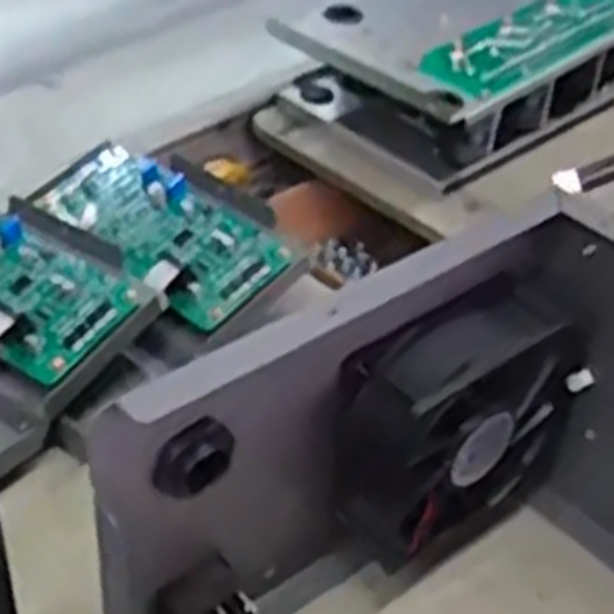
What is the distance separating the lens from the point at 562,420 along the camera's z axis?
19.62 inches

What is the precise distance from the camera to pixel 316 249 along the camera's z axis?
0.770m

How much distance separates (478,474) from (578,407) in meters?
0.071

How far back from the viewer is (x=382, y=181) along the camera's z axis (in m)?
0.715

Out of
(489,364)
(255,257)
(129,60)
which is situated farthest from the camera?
(129,60)

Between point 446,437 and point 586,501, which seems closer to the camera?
point 446,437

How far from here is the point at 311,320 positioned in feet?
1.234

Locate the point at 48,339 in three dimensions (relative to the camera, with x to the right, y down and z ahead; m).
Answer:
(-0.117, 0.015, 0.514)

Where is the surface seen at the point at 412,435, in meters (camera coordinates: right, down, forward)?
(0.037, 0.045, 0.399)

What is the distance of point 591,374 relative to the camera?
474mm

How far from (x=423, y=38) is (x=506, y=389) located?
36.2 centimetres

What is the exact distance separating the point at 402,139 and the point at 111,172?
21.1 centimetres

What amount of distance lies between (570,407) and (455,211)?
0.233 m

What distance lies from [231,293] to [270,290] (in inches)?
0.79

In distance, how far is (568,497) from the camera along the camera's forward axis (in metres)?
0.512

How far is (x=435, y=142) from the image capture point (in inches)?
28.86

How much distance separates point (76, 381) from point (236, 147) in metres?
0.296

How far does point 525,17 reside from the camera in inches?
30.18

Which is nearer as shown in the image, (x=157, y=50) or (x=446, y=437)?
(x=446, y=437)

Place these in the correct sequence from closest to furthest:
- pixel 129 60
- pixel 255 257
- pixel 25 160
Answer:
pixel 255 257, pixel 25 160, pixel 129 60

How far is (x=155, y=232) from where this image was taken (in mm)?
597

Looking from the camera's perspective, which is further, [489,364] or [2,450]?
[2,450]

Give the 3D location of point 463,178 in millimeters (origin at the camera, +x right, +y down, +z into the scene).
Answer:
(98, -80, 714)
